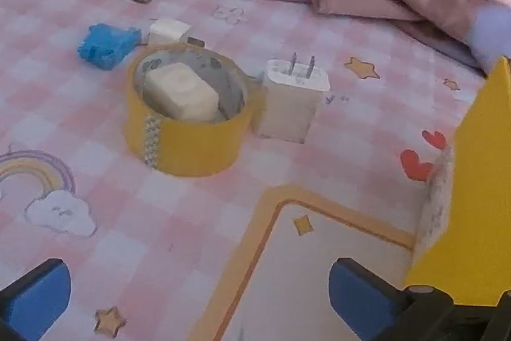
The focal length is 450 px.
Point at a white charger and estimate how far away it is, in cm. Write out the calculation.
Position in the image: (290, 105)
Edges: (288, 141), (298, 63)
Size in the image = √((298 - 288)² + (141 - 63)²) = 79 px
Actual size ≈ 5.8 cm
Depth = focal length · actual size / size in the image = 450 · 5.8 / 79 = 33.0 cm
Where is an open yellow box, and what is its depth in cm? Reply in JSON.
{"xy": [490, 190], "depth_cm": 18.3}
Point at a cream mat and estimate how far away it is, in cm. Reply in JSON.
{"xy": [304, 287], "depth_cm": 24.8}
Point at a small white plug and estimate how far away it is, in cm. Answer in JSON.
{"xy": [170, 32], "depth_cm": 37.0}
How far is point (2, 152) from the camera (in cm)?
29.0
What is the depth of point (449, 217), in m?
0.227
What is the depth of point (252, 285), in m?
0.246
